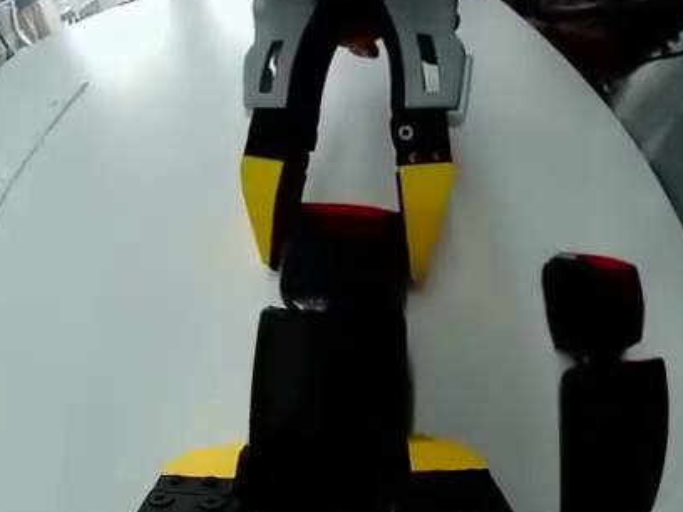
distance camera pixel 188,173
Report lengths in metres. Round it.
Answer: 0.20 metres
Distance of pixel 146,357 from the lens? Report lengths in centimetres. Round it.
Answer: 14 centimetres
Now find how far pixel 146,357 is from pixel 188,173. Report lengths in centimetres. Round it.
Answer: 12 centimetres
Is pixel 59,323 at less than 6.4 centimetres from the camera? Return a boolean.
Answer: False
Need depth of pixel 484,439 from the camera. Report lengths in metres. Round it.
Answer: 0.12 metres
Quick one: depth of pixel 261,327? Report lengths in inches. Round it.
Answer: 5 inches
